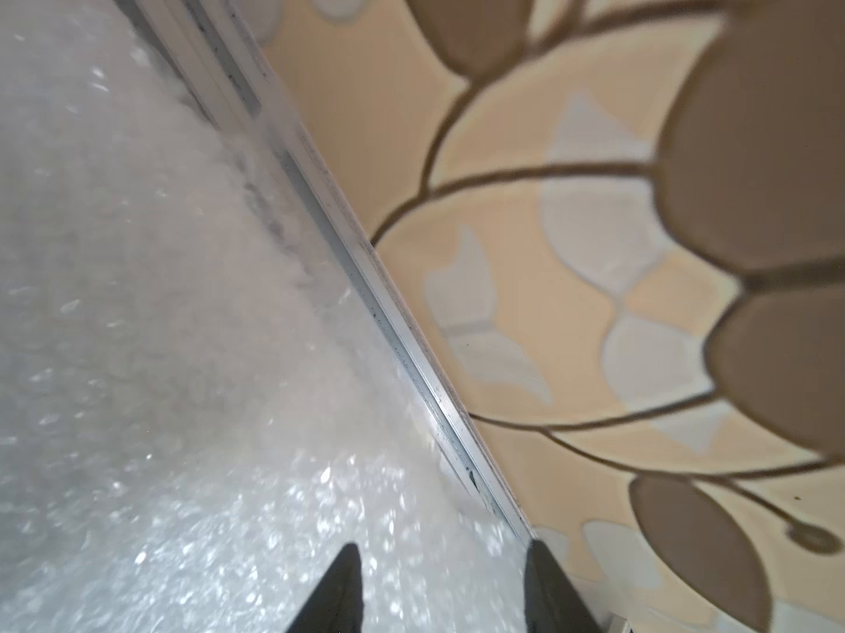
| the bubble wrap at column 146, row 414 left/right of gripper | left |
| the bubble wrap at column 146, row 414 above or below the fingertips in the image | above |
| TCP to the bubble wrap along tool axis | 46 mm |
